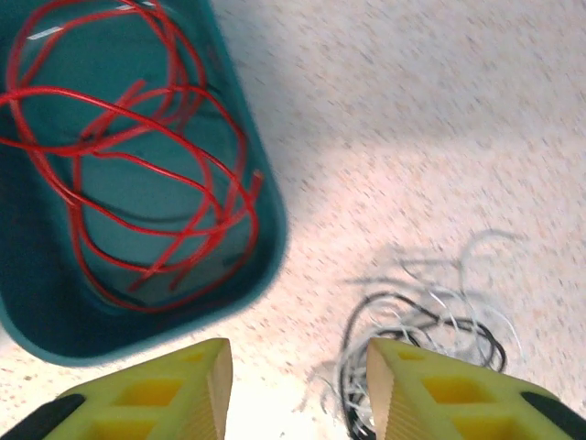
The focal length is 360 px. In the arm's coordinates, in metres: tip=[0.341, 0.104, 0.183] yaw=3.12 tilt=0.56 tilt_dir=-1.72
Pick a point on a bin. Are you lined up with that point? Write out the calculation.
Bin: at (36, 292)
Going straight down, the gripper lands at: (280, 292)
Gap right in the image ≈ -0.147 m
Gap up in the image ≈ 0.005 m
Image right, in the arm's axes = (cos(yaw), sin(yaw)) = (cos(3.12), sin(3.12)) = (-1.000, 0.022)
Image up, in the arm's axes = (-sin(yaw), cos(yaw)) = (-0.022, -1.000)
Move = gap right × image right + gap up × image up = -0.147 × (-1.000, 0.022) + 0.005 × (-0.022, -1.000) = (0.147, -0.008) m
Goal = tip + move = (0.341, 0.104) + (0.147, -0.008) = (0.488, 0.096) m
Distance to move = √(0.147² + (-0.008)²) = 0.147 m
Lined up (within 0.02 m)? 0.147 ≥ 0.02, so no
